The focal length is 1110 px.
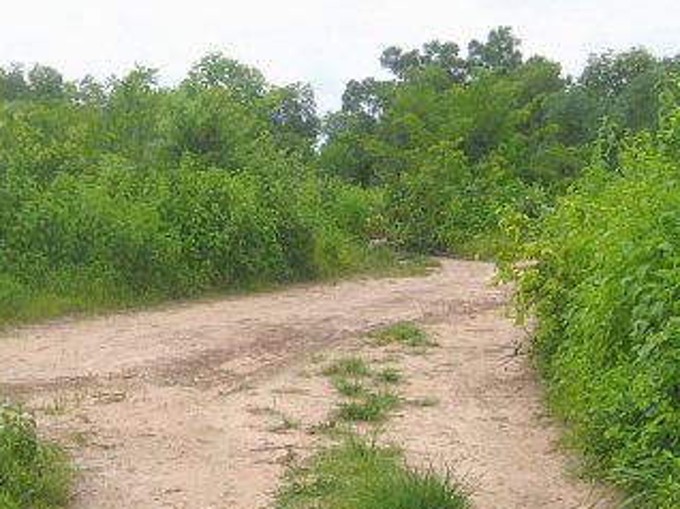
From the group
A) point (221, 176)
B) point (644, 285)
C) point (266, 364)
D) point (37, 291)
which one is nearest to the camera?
point (644, 285)

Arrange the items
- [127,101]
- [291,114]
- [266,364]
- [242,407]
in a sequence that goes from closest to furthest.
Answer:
[242,407]
[266,364]
[127,101]
[291,114]

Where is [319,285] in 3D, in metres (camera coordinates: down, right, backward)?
(0.41, -0.28, -14.73)

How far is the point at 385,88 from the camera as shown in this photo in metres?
29.1

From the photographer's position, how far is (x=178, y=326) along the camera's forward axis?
34.8ft

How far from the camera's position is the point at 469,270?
56.0 ft

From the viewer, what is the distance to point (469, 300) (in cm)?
1296

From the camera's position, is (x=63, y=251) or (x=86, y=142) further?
(x=86, y=142)

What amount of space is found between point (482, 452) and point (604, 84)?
1532 inches

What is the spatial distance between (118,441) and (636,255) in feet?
9.84

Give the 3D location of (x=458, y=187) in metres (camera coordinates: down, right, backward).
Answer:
(-1.32, 2.29, -21.67)

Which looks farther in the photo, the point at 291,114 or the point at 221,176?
the point at 291,114

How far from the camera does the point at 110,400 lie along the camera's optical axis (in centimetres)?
720

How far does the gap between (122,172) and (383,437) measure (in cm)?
871

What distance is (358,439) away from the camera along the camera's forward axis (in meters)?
6.18

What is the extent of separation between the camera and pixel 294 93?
131 ft

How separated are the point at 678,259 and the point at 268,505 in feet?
7.72

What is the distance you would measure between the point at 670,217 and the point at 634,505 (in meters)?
1.80

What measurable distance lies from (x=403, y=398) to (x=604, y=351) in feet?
5.40

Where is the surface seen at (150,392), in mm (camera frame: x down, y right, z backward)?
(935, -1287, -7494)

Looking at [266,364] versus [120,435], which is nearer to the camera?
[120,435]

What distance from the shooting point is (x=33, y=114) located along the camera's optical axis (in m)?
16.6

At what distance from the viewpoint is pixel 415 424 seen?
21.9ft
